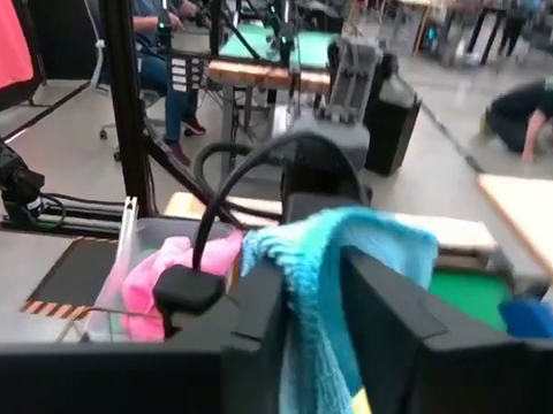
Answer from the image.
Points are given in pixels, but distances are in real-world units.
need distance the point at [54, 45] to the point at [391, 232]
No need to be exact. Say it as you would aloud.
Four hundred eleven centimetres.
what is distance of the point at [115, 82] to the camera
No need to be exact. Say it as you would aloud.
Fifty-six centimetres.
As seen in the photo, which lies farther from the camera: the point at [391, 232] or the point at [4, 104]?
The point at [4, 104].
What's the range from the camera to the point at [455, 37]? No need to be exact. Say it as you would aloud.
Five hundred six centimetres.
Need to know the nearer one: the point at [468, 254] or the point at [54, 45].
The point at [468, 254].
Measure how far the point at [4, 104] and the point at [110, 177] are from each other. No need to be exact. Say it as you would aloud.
One hundred forty-nine centimetres.
